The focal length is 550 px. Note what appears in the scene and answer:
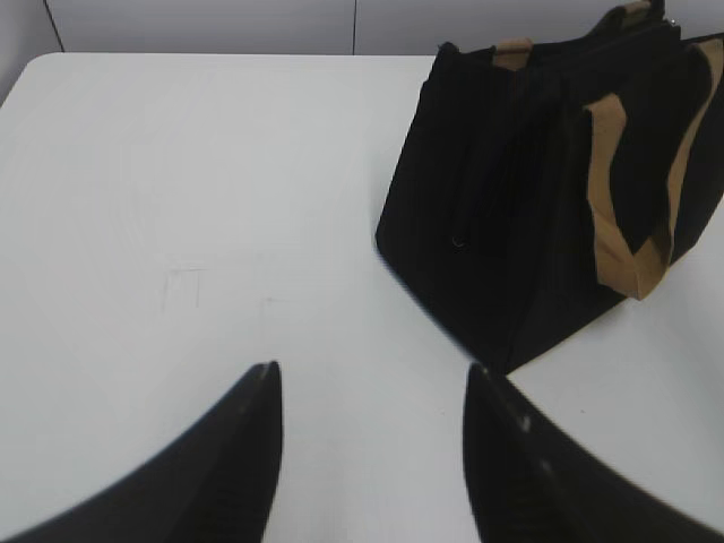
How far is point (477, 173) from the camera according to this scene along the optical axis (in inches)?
12.22

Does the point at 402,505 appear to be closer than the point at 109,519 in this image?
No

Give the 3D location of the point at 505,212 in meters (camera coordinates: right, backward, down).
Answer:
(0.078, -0.311, -0.025)

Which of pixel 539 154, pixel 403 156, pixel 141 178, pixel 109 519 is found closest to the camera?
pixel 109 519

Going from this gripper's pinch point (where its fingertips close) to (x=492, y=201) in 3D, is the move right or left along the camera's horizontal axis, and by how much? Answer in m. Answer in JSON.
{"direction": "right", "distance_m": 0.070}

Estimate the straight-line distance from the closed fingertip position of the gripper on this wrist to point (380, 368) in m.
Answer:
0.26

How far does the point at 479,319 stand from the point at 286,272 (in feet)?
0.52

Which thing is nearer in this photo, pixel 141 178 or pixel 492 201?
pixel 492 201

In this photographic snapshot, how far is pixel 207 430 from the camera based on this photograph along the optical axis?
3.48 inches

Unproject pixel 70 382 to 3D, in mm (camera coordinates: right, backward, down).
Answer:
(-195, -371, 84)

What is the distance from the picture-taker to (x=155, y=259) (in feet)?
1.46

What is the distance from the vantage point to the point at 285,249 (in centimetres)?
45.4

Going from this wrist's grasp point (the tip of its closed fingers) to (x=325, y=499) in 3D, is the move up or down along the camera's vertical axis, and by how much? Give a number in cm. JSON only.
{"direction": "down", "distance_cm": 10.7}

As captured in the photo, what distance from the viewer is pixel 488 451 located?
0.328ft

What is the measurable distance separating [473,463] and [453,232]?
25.1 centimetres

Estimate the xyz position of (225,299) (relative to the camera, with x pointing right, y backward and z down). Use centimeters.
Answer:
(-10.5, -41.9, 3.3)

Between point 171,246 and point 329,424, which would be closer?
point 329,424

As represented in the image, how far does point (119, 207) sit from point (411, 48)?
42.3 cm

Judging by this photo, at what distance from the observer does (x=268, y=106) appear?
595 millimetres

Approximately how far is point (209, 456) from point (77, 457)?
31.2cm

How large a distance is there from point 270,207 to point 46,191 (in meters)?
0.20

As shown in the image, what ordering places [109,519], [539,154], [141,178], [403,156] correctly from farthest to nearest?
[141,178], [403,156], [539,154], [109,519]

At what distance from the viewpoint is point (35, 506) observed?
1.042 feet

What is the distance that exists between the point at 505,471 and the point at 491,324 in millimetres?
273

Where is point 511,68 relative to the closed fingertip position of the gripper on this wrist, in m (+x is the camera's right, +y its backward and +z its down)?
(0.074, -0.171, -0.130)

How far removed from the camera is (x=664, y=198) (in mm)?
336

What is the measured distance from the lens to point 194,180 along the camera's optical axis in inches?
20.17
